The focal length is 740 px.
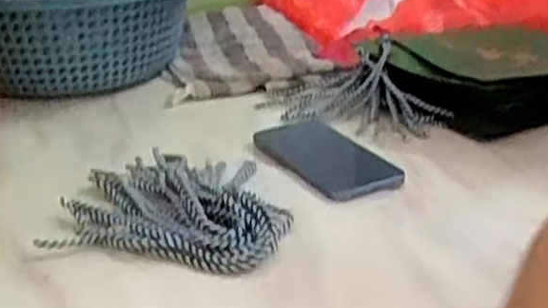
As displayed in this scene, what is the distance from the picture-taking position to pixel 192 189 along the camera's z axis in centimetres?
53.8

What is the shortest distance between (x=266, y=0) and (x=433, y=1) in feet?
0.73

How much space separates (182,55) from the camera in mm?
870

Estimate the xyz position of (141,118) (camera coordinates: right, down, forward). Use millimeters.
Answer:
(-134, -36, 768)

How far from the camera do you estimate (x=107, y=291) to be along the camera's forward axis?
466 mm

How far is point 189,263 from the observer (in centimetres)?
48.9

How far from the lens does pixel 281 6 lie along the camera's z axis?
0.99 metres

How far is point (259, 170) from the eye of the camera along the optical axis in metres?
0.61

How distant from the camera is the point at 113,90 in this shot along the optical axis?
0.81 meters

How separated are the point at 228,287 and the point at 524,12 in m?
0.62

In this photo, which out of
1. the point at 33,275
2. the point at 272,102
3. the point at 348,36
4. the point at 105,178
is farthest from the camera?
the point at 348,36

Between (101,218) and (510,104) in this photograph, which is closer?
(101,218)

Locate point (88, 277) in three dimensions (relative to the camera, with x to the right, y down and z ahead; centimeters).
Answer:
(-11.9, 7.9, 48.4)

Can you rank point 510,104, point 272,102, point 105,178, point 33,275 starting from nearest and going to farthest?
point 33,275 → point 105,178 → point 510,104 → point 272,102

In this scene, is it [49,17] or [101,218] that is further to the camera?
[49,17]

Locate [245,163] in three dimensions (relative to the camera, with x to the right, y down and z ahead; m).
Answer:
(-0.023, 0.008, 0.624)

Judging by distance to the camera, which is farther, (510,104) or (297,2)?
(297,2)

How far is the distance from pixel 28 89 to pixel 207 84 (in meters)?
0.18

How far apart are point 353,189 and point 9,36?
1.222 ft

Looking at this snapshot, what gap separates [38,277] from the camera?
19.26 inches

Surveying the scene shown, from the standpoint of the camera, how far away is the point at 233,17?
955 millimetres

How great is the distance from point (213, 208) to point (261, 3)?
0.54m

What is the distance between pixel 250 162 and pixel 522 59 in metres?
0.33
